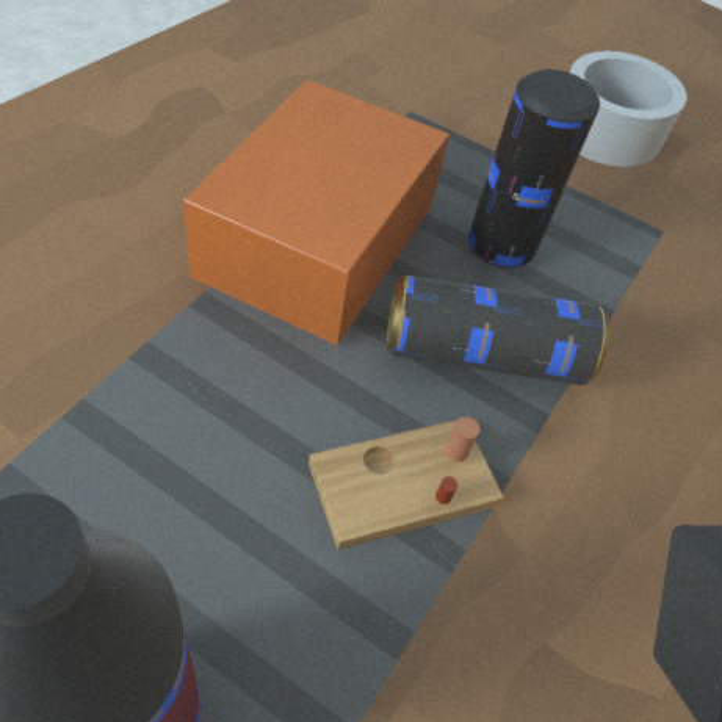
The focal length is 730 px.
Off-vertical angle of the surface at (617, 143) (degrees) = 0°
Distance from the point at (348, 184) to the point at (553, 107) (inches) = 5 in
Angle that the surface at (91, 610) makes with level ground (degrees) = 64°
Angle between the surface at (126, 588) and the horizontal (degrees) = 64°
